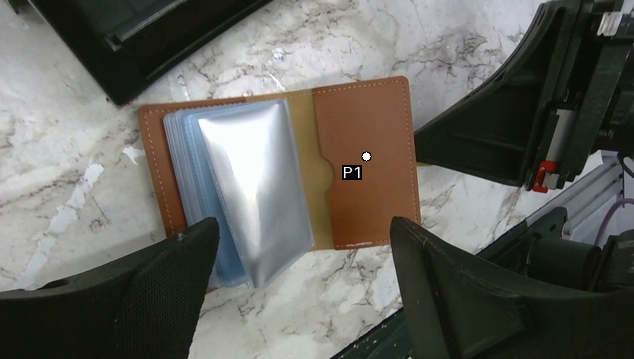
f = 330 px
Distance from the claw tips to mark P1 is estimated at 3 in.
